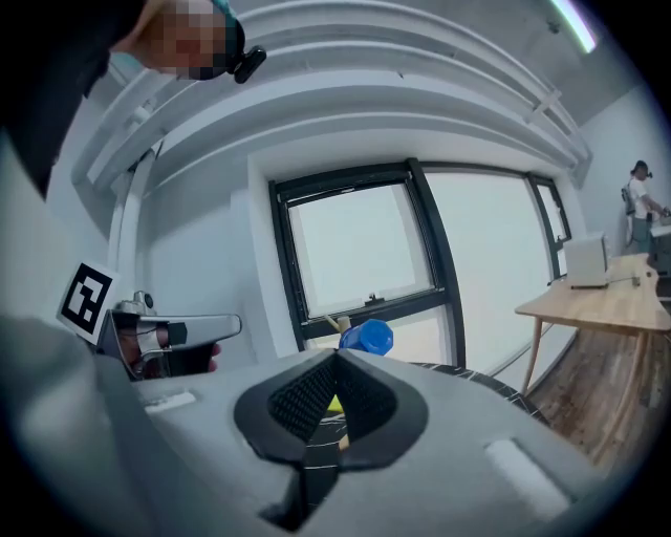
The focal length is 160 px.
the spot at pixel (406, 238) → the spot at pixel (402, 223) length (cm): 9.8
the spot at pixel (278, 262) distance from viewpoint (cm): 80.5
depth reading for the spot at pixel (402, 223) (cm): 94.4
